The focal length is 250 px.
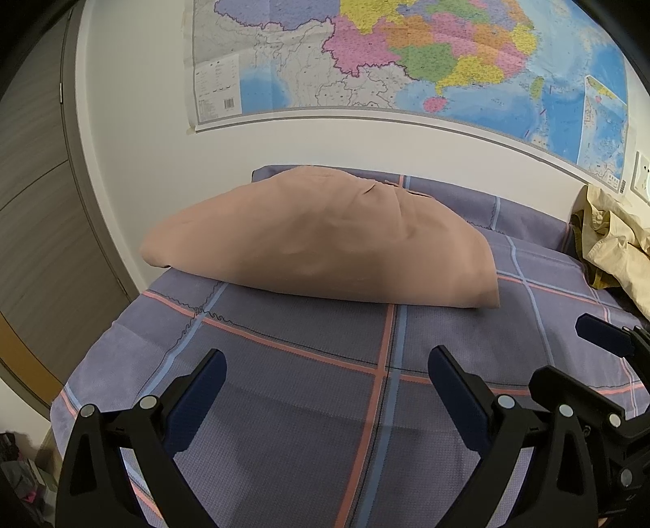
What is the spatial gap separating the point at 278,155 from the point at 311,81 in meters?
0.159

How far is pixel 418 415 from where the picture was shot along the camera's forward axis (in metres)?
0.147

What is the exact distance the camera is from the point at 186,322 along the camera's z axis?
223 millimetres

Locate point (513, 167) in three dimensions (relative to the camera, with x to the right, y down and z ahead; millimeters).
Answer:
(296, -176, 286)

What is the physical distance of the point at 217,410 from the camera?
15.5 cm

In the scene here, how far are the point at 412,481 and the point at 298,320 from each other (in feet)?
0.527

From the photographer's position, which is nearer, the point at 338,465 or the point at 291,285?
the point at 338,465

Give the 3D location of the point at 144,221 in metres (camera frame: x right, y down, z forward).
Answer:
(-0.683, -0.216, 0.748)

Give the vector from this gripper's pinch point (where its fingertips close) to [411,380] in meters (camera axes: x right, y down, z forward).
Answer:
(0.064, 0.041, 0.037)

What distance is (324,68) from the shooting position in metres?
0.295

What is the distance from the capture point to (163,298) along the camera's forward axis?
250 mm

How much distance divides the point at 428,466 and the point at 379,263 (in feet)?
0.551

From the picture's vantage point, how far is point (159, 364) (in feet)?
0.605

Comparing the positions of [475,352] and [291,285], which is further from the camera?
[291,285]

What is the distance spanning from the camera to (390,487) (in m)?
0.111

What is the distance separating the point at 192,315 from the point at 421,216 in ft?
0.882

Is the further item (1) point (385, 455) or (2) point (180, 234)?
(2) point (180, 234)

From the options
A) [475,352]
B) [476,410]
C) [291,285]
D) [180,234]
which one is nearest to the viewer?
[476,410]

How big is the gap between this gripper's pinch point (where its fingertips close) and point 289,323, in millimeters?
93

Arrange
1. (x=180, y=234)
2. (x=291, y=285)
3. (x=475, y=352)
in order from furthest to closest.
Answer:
(x=180, y=234)
(x=291, y=285)
(x=475, y=352)

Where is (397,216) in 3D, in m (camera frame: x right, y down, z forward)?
(0.078, -0.069, 0.262)

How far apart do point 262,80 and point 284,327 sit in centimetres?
42.3

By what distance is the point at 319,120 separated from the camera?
14.27 inches

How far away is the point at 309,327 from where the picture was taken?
213 mm

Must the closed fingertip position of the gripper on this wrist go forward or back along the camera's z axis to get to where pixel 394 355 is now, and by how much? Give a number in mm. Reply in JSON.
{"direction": "forward", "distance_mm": 55}

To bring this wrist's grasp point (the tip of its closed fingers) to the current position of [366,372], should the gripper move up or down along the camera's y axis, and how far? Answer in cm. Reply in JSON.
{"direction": "down", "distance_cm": 3.5}

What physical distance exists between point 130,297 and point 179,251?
1139mm
